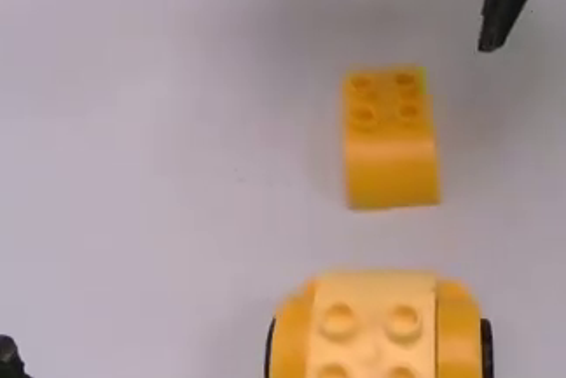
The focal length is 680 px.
For the small block, is its width over 6cm? Return a boolean.
False
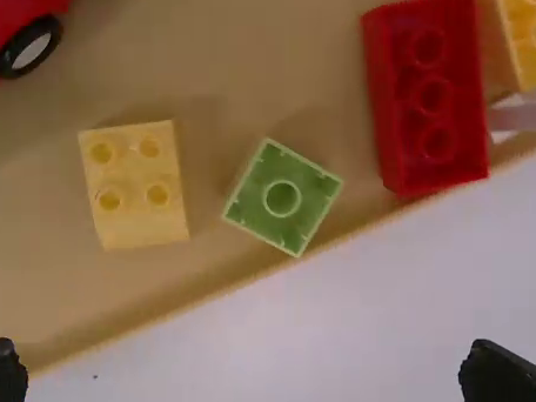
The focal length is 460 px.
For the pale yellow block @ (134, 185), is its width over 1.5cm? Return a boolean.
True
